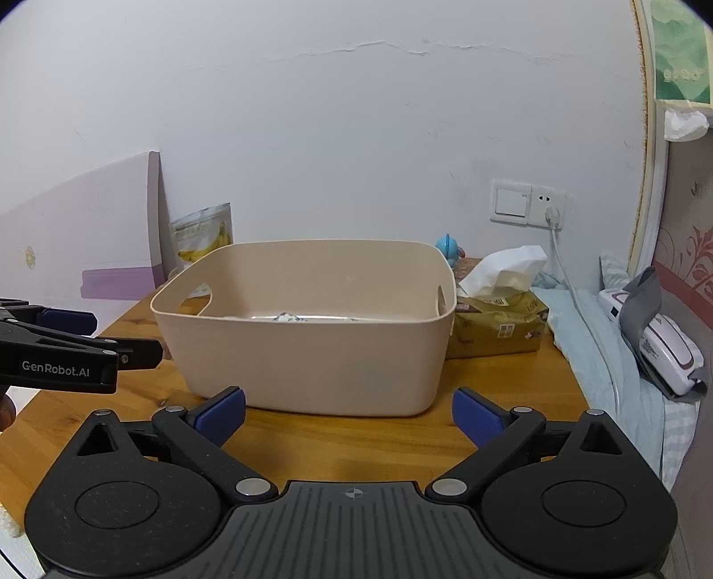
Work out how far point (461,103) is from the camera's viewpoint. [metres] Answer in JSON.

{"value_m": 0.538}

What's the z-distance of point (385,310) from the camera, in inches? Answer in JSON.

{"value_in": 17.8}

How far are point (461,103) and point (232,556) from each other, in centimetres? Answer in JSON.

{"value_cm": 71.2}

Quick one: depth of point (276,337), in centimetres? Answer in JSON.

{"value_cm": 25.6}

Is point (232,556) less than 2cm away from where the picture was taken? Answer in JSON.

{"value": false}

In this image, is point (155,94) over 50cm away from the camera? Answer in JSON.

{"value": true}

